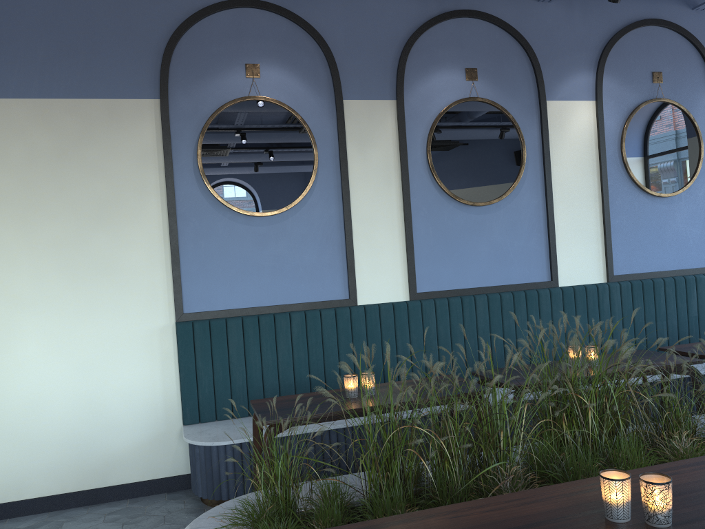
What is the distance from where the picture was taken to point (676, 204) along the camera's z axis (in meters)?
5.35

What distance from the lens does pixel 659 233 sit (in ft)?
17.4

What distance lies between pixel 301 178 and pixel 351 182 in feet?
1.24

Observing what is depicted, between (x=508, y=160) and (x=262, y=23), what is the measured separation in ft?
7.07

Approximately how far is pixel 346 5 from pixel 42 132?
2317 millimetres

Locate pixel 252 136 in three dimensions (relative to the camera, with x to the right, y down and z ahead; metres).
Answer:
(-0.71, -0.91, 4.33)

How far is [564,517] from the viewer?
168 cm

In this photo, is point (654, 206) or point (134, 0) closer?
point (134, 0)

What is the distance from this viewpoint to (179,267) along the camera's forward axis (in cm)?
418

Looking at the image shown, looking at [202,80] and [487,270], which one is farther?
[487,270]

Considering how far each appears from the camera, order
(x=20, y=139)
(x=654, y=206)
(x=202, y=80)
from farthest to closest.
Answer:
(x=654, y=206)
(x=202, y=80)
(x=20, y=139)

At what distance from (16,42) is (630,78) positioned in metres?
4.73

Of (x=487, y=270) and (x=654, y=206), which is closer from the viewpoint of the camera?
(x=487, y=270)

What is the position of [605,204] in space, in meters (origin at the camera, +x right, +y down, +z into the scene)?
(2.12, -0.50, 5.12)

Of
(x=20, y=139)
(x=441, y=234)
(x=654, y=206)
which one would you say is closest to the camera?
(x=20, y=139)

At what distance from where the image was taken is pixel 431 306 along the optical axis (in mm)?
4627

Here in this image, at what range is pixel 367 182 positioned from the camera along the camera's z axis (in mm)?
4579

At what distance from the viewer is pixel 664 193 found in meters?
5.28

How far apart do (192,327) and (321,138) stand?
5.36 ft

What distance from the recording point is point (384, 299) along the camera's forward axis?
181 inches

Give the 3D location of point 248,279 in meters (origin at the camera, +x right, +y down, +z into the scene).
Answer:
(-0.74, 0.11, 4.33)

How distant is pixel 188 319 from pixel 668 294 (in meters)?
3.96

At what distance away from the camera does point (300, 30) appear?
445 cm
